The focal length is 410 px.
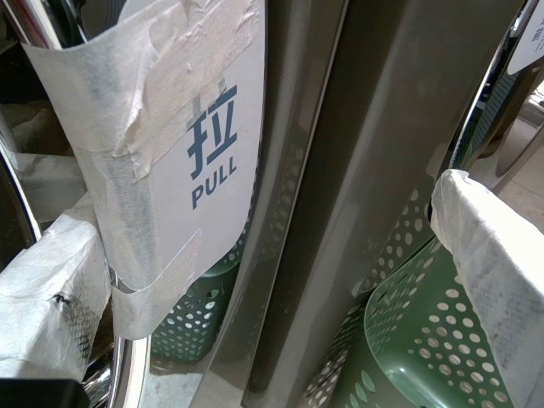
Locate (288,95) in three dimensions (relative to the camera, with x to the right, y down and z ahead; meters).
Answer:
(0.008, -0.053, 0.201)

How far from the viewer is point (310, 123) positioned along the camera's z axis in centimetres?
21.5

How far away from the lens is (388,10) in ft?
0.601

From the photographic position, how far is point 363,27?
0.186m

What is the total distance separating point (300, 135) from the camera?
0.716ft

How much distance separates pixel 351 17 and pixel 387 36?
2.1cm

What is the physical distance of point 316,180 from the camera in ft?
0.800

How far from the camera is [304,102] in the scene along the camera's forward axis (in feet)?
0.675

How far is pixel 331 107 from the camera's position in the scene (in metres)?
0.211

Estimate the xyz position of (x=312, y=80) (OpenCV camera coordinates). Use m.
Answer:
(0.019, -0.059, 0.199)

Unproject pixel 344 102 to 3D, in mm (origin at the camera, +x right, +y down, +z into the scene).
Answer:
(36, -52, 210)

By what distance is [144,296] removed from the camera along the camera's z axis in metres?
0.122

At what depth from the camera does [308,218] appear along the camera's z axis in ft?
0.871
